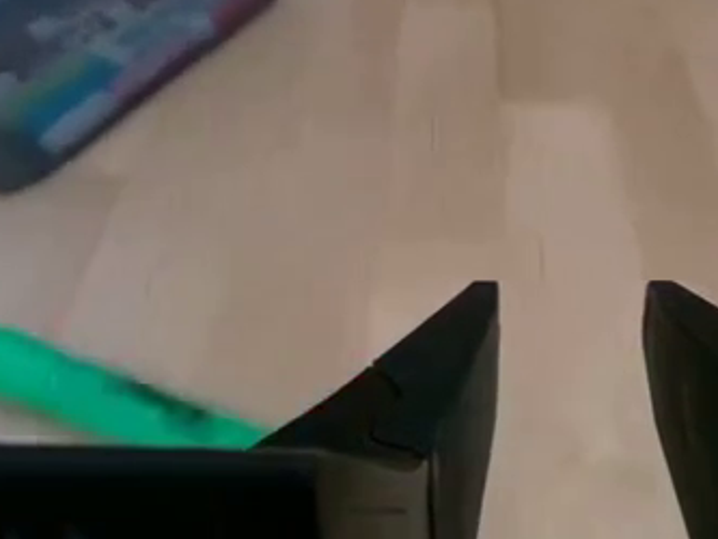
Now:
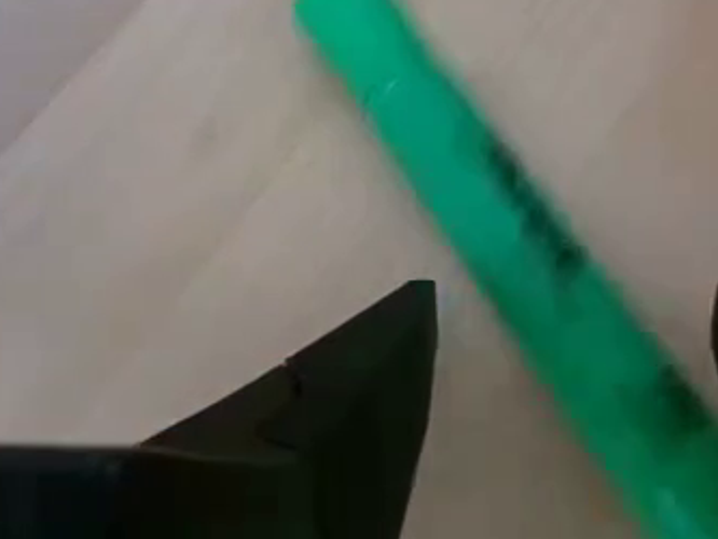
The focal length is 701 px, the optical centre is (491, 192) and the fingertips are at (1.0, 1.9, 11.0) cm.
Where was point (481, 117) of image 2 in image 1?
[119, 374]
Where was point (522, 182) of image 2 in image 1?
[154, 393]
